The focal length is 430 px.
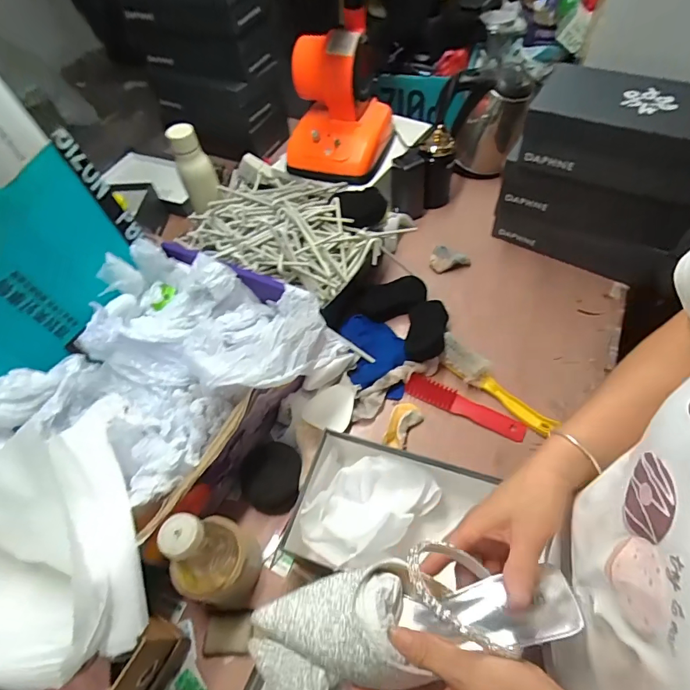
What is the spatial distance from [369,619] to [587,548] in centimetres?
17.7

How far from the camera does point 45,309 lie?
56.9 cm

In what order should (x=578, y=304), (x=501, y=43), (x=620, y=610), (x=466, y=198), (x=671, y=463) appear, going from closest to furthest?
1. (x=671, y=463)
2. (x=620, y=610)
3. (x=578, y=304)
4. (x=466, y=198)
5. (x=501, y=43)

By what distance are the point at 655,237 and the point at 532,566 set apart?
0.61 m

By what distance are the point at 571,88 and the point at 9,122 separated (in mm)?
748

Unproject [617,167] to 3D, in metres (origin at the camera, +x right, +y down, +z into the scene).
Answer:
(0.399, -0.259, 0.611)

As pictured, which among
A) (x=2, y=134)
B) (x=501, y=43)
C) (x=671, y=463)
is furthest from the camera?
(x=501, y=43)

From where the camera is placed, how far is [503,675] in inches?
11.30

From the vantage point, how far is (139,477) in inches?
19.06

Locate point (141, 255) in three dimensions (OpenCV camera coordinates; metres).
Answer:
(-0.302, -0.133, 0.637)

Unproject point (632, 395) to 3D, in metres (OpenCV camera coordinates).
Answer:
(0.248, 0.044, 0.363)

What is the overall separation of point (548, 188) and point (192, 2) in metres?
0.75

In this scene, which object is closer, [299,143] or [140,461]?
[140,461]

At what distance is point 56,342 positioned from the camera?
23.61 inches

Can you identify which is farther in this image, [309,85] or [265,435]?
[309,85]

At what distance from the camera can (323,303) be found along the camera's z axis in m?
0.74

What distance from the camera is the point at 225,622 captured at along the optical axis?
533mm

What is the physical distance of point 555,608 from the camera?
33.7cm

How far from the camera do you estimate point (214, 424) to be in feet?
1.83

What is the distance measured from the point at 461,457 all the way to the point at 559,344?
0.880 ft

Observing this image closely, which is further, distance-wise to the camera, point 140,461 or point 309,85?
point 309,85

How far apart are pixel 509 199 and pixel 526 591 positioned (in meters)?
0.65

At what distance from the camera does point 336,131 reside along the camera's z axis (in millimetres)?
820
